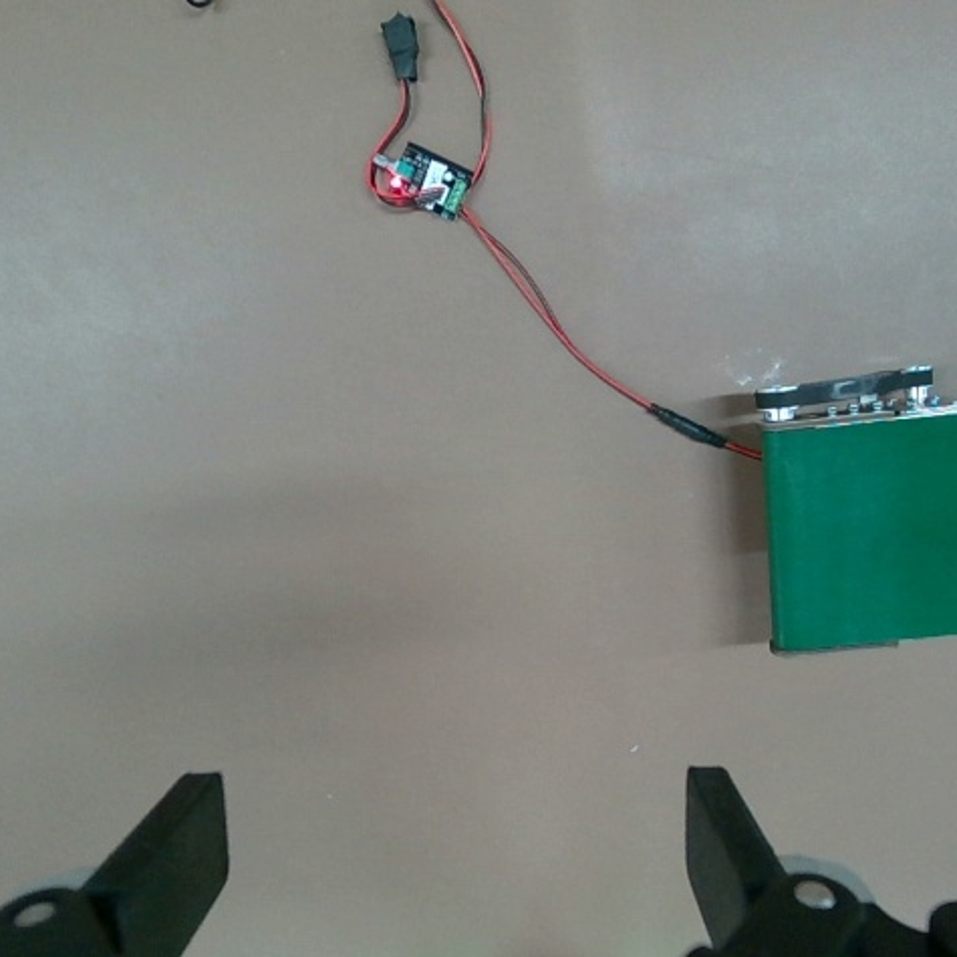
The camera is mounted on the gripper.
* **the small metal roller bracket at (891, 391) lateral offset (cm; use signs: + is left):** -25.9
* **depth at the small metal roller bracket at (891, 391) (cm):** 50.8
* **the small metal roller bracket at (891, 391) above/below tool axis (wrist cam) (cm; use signs: + is up):** 9.8
